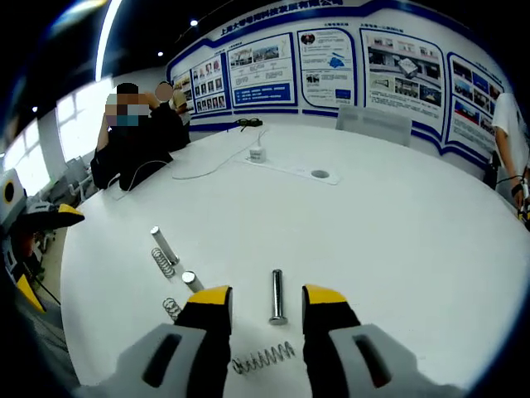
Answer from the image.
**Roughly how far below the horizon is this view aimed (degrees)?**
Around 33 degrees.

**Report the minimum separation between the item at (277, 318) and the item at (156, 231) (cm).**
Around 12 centimeters.

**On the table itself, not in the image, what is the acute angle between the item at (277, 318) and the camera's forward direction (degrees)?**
Around 1 degree.

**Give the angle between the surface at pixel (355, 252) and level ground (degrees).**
Around 0 degrees.

